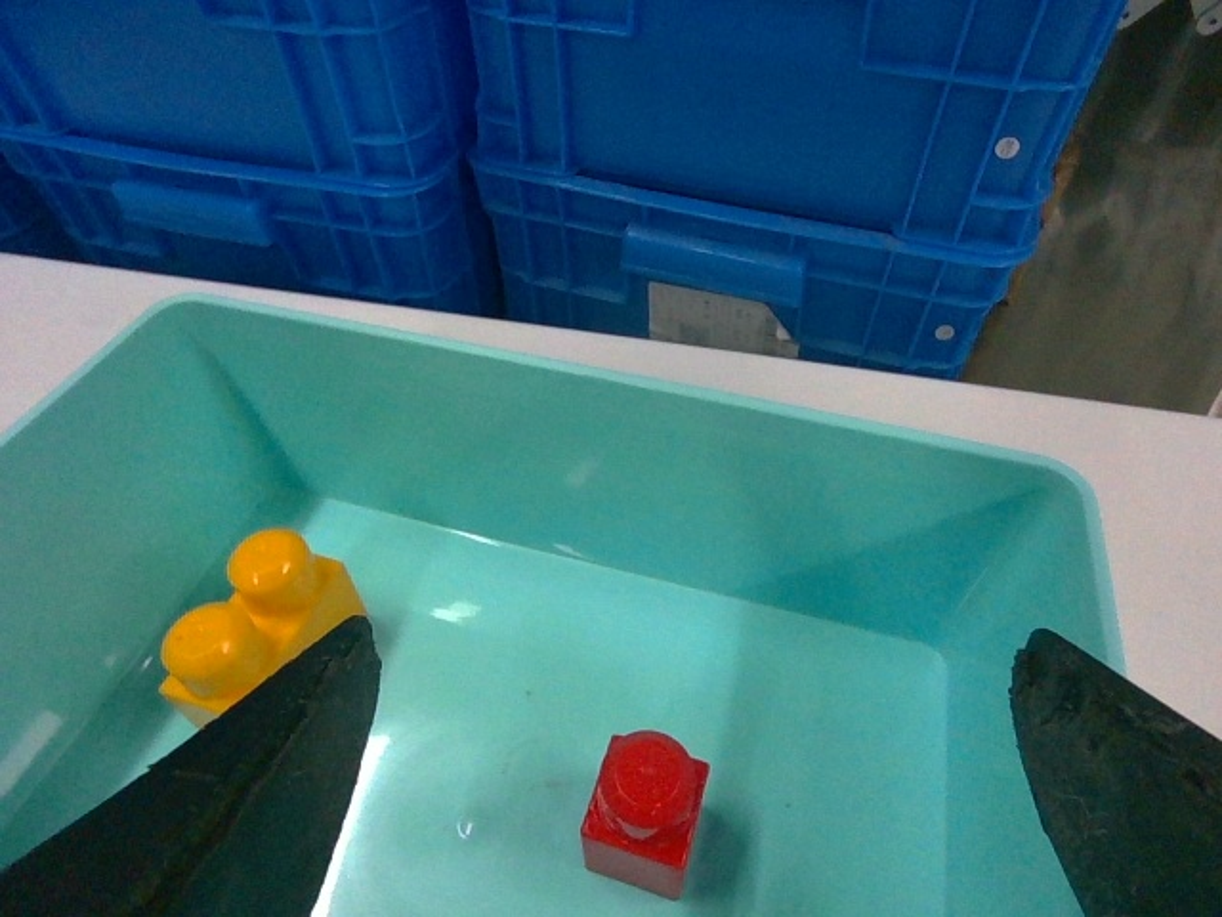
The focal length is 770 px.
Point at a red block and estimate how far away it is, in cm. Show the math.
Position in the image: (648, 816)
Endpoints: (592, 797), (698, 824)
Apparent span = √((698 - 592)² + (824 - 797)²) = 109 px
Physical span ≈ 3.1 cm
Depth = focal length × physical span / apparent span = 770 × 3.1 / 109 = 21.9 cm
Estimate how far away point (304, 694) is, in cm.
7.9
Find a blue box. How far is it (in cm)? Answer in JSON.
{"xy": [554, 249], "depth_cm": 47.2}
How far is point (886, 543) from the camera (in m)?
0.26
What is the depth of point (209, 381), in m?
0.29
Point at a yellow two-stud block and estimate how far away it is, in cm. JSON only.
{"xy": [251, 619], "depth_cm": 24.8}
